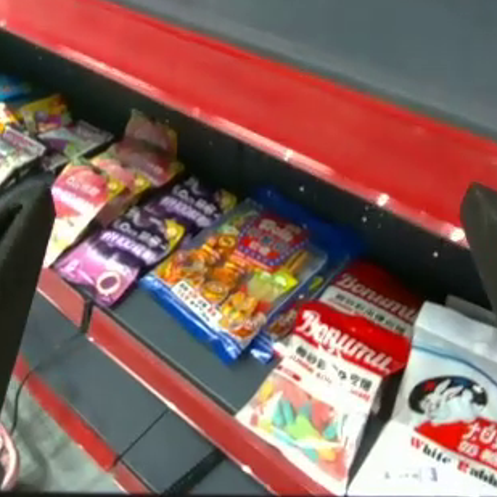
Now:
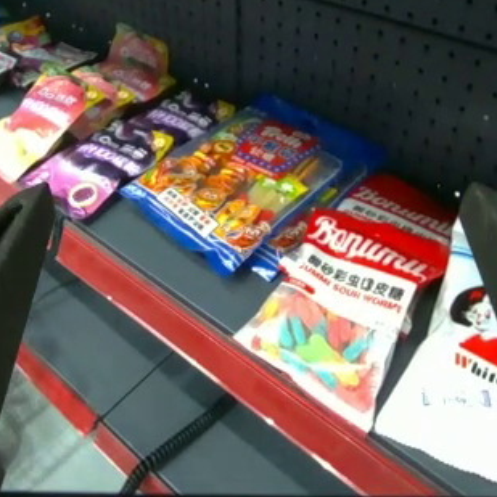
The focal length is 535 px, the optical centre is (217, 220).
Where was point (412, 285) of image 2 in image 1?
[378, 378]
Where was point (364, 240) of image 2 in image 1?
[341, 335]
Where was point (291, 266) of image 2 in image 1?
[283, 352]
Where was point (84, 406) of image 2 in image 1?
[104, 445]
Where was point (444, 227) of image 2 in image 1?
[411, 314]
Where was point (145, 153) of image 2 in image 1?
[159, 241]
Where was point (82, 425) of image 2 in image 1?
[103, 462]
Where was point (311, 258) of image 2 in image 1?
[298, 349]
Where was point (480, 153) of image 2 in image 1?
[440, 253]
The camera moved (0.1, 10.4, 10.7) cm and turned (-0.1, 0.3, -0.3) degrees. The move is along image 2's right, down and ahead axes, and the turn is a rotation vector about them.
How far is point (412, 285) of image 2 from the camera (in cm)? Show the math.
Same point in image 1: (378, 378)
Lens distortion: small
Corrected for the turn = (378, 378) rotated by (0.1, -0.3, 0.3) degrees = (374, 378)
Parallax in y = 378 - 285 = 93 px
Pixels from centre = 378 - 220 = 158 px
Depth = (focal length * move down - pixels from centre * move ahead) / parallax = (535 * 10.4 - 158 * 10.7) / 93 = (5564 - 1690.6) / 93 = 3873.4 / 93 = 41.6 cm
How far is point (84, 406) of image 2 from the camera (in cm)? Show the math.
Same point in image 1: (104, 445)
Lens distortion: small
Corrected for the turn = (104, 445) rotated by (0.1, -0.3, 0.3) degrees = (100, 444)
Parallax in y = 444 - 406 = 38 px
Pixels from centre = 444 - 220 = 224 px
Depth = (focal length * move down - pixels from centre * move ahead) / parallax = (535 * 10.4 - 224 * 10.7) / 38 = (5564 - 2396.8) / 38 = 3167.2 / 38 = 83.3 cm
